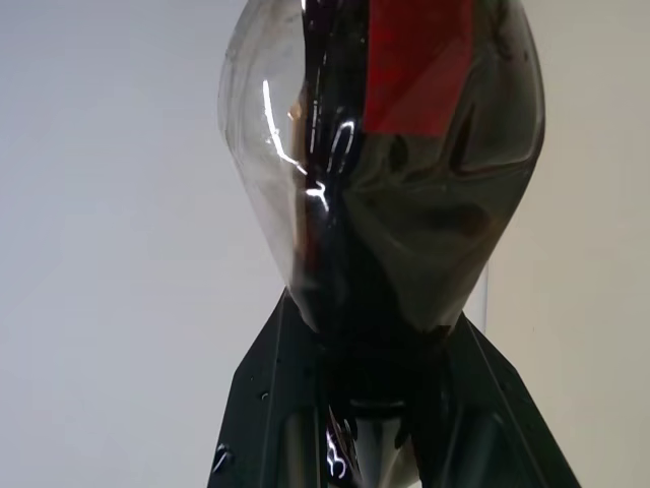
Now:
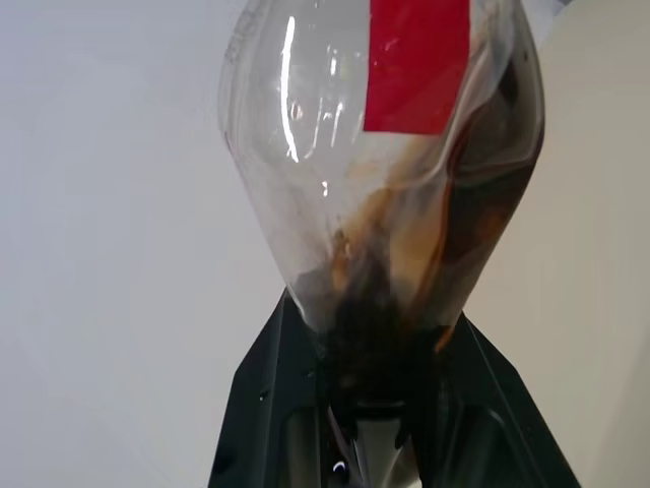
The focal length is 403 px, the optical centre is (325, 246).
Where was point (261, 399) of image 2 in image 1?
on the gripper
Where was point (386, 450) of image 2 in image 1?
on the gripper
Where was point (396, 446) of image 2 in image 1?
on the gripper
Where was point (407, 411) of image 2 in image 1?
on the gripper
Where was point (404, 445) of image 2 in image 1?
on the gripper
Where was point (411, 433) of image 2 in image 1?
on the gripper
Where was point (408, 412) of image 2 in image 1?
on the gripper
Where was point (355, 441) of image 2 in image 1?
on the gripper
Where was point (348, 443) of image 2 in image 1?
on the gripper
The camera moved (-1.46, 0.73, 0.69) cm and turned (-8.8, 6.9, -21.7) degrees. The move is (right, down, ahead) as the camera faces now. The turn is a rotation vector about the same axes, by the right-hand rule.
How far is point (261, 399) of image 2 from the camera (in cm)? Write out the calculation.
Same point in image 1: it moves with the camera, so can't triangulate
Depth ≈ 6.1 cm
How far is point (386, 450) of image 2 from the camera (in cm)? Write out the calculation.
Same point in image 1: it moves with the camera, so can't triangulate
Depth ≈ 7.1 cm
